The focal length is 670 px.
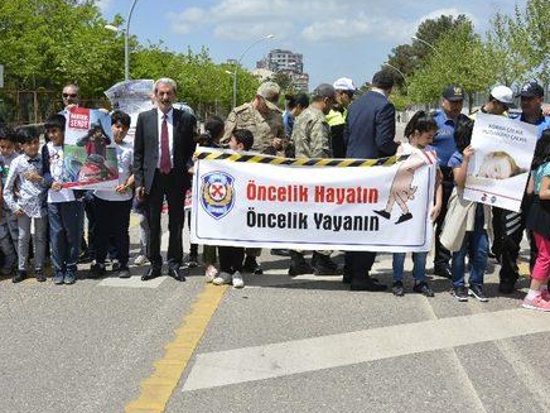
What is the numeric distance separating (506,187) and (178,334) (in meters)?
3.20

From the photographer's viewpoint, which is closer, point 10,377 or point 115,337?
point 10,377

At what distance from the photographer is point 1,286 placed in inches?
265

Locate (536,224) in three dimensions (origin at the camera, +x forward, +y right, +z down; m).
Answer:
(6.14, 2.35, 0.16)

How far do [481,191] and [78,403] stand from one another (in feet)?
13.1

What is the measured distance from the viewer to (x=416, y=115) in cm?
671

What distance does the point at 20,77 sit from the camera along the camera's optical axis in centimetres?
3065

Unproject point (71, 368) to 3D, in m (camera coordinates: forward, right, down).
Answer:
(4.55, -1.38, 1.09)

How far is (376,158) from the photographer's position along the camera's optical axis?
6.72 meters

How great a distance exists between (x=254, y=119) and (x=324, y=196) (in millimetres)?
1856

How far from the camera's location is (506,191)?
6.16m

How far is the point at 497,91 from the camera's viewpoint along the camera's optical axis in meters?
7.07

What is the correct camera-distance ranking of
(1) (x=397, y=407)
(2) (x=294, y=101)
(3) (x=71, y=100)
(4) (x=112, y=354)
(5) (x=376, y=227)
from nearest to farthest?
(1) (x=397, y=407)
(4) (x=112, y=354)
(5) (x=376, y=227)
(3) (x=71, y=100)
(2) (x=294, y=101)

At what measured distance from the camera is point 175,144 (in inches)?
275

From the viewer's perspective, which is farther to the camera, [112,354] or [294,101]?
[294,101]

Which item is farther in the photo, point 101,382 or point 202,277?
point 202,277

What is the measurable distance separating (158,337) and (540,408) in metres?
2.74

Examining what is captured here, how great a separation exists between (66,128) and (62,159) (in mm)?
361

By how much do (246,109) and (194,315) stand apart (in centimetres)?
317

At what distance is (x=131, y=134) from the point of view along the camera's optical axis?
24.9 feet

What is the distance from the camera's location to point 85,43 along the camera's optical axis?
1237 inches

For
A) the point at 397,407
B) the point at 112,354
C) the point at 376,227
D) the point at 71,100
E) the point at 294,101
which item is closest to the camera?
the point at 397,407

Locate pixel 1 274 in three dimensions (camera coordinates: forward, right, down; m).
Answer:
(7.22, -2.96, 0.74)
